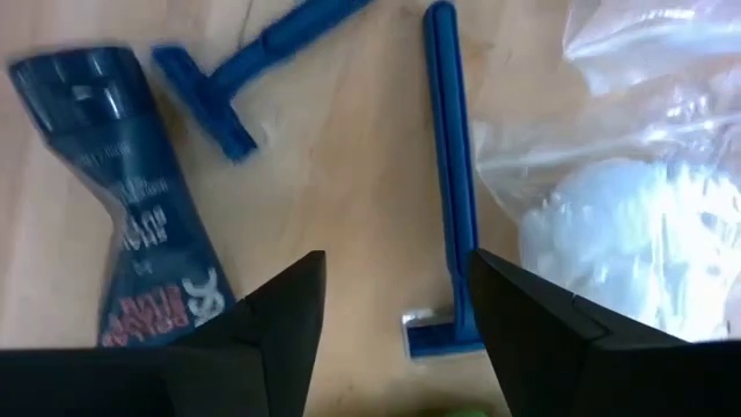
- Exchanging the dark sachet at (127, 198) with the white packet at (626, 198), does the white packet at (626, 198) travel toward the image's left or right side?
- Left.
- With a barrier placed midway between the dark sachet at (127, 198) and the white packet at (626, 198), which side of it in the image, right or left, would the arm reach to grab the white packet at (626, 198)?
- Right.
